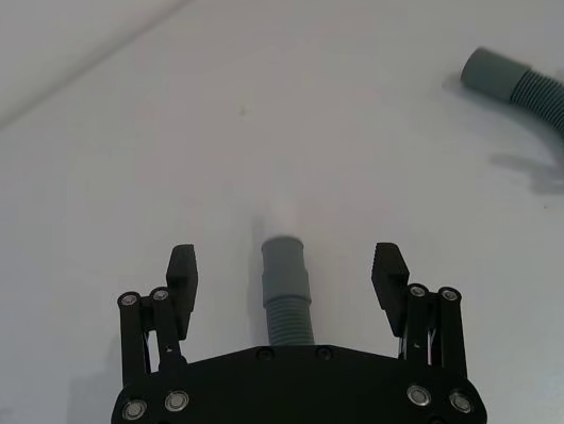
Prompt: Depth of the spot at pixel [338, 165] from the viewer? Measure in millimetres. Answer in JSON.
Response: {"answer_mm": 333}

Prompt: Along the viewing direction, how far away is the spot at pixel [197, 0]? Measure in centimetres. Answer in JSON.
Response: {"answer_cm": 48.4}

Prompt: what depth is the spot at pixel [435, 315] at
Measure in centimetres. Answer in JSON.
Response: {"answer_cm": 14.7}

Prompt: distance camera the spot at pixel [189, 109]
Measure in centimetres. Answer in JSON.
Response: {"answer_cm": 39.1}

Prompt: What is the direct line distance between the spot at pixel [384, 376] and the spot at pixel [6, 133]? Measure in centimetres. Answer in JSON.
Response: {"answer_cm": 41.8}

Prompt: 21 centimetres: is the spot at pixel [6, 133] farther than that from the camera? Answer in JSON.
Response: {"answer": true}

